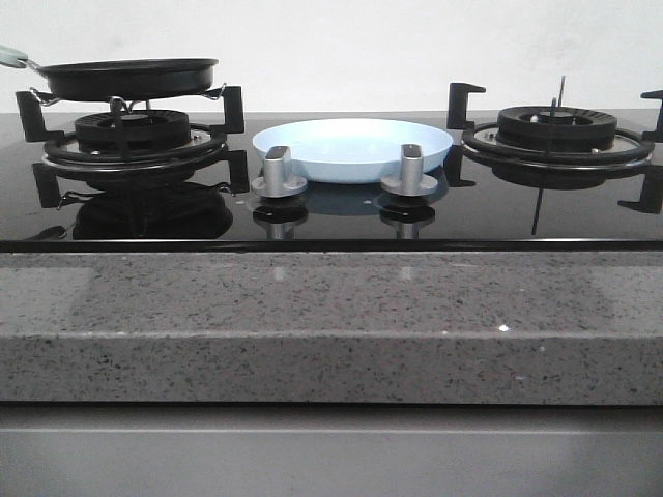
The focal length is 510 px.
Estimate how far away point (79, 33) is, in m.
0.756
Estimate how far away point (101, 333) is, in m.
0.238
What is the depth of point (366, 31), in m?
0.745
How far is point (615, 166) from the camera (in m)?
0.450
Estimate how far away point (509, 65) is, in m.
0.761
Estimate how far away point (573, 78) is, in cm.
76.5
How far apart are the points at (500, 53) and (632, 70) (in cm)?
19.9
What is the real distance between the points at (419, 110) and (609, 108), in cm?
28.9
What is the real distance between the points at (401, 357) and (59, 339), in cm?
16.0
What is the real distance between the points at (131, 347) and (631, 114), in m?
0.813
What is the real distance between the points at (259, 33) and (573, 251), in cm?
59.8
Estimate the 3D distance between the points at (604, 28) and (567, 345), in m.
0.687
